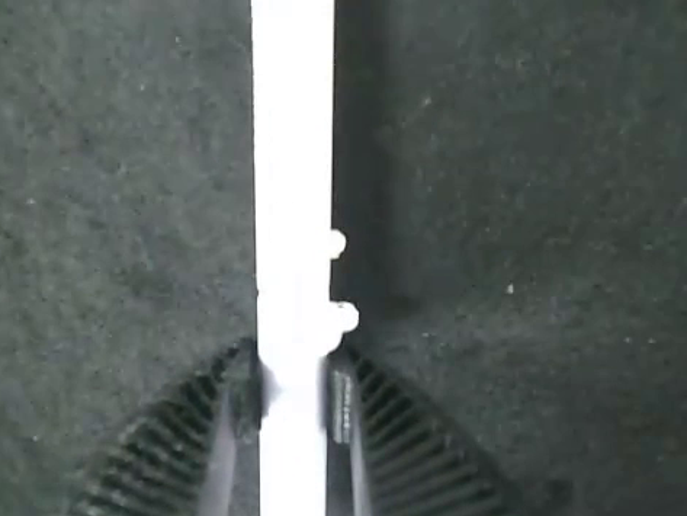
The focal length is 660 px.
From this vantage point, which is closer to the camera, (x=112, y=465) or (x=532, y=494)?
(x=112, y=465)

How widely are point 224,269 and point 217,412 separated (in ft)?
0.11

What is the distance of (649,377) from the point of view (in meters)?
0.14

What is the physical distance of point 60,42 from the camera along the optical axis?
0.12 m

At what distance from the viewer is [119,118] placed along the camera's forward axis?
0.12 meters

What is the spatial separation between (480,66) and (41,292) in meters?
0.10

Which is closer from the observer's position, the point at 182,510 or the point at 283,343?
the point at 182,510

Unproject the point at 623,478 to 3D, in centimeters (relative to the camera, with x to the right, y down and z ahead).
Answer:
(6.1, 4.8, 14.5)

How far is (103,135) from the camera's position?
122mm

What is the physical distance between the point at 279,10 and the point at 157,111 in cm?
3.2

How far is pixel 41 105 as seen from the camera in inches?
4.73

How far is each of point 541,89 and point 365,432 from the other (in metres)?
0.07

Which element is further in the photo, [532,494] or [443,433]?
[532,494]

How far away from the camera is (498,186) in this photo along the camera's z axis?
0.12m

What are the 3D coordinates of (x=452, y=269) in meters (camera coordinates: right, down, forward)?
(0.021, 0.002, 0.128)

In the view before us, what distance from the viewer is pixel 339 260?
129 millimetres

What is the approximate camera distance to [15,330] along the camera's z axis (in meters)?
0.14

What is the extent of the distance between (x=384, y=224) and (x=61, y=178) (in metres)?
0.06

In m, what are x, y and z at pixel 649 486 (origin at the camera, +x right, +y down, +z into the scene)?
(0.067, 0.050, 0.145)

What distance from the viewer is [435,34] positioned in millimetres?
111

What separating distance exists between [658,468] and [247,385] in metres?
0.09
